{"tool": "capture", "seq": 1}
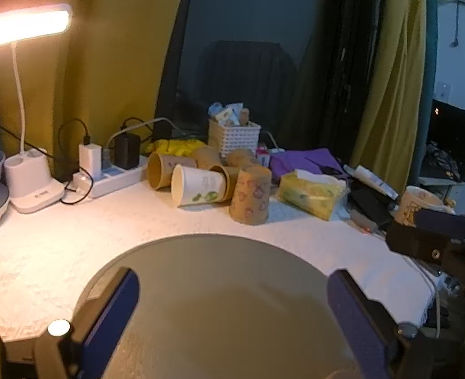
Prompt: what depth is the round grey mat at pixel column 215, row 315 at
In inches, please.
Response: About 10.6in.

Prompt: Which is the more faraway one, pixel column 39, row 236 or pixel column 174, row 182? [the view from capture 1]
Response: Pixel column 174, row 182.

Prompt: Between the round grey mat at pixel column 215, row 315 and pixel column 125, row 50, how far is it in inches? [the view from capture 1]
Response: About 18.7in.

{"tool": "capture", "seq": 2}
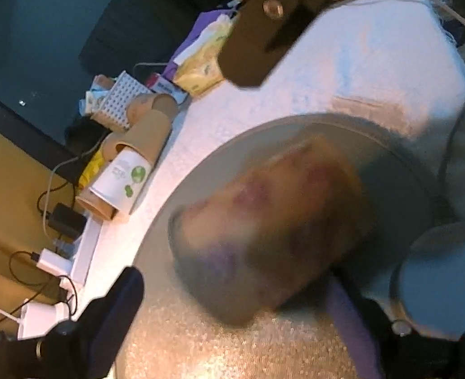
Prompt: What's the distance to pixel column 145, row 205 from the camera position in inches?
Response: About 14.2in.

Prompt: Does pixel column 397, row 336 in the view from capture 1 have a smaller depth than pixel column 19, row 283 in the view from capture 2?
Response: Yes.

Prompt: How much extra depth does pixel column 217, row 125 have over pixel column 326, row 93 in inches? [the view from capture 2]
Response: About 4.3in.

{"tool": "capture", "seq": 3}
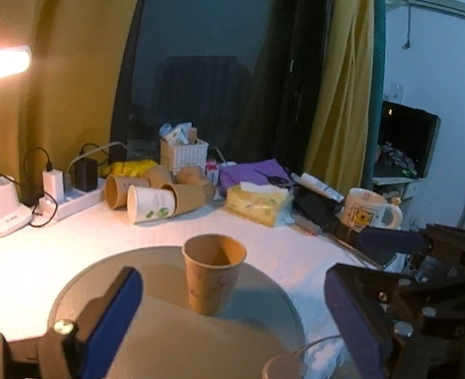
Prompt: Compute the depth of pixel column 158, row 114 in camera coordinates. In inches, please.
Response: About 30.7in.

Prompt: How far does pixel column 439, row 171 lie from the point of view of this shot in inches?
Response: About 65.8in.

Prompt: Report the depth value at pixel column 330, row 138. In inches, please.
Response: About 46.9in.

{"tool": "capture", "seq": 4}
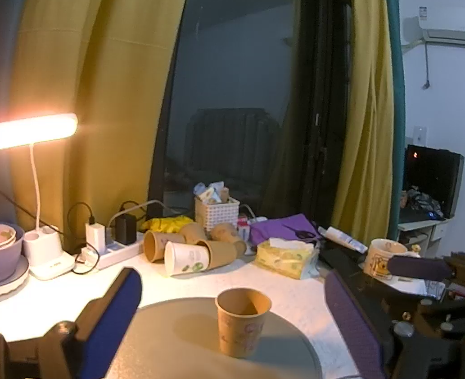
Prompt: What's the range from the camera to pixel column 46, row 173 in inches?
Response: About 18.5in.

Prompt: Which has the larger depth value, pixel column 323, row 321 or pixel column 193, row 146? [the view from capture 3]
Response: Pixel column 193, row 146.

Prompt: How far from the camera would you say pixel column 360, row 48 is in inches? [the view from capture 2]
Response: About 8.4in.

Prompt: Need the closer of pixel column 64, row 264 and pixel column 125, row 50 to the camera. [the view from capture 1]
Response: Pixel column 64, row 264.

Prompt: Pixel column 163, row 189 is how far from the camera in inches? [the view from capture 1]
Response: About 21.2in.

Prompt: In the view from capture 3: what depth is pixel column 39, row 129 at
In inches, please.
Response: About 17.8in.

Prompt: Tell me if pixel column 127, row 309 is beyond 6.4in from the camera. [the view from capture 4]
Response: No.

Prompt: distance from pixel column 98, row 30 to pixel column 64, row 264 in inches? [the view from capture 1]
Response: About 15.6in.

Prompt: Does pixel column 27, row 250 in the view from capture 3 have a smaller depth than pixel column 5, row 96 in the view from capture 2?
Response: Yes.

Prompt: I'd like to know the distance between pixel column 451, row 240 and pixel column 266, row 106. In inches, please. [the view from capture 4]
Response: About 69.0in.

